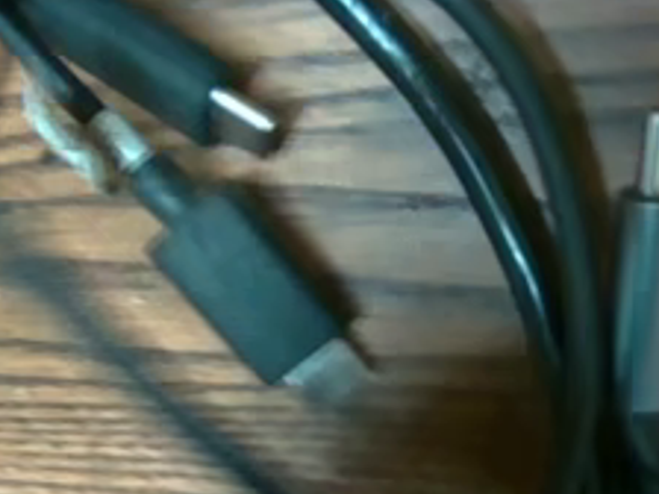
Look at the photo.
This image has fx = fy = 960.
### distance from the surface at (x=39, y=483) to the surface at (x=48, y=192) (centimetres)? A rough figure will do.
4

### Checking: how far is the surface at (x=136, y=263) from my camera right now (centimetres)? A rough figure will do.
12

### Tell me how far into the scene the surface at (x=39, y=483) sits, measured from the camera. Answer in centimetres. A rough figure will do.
13

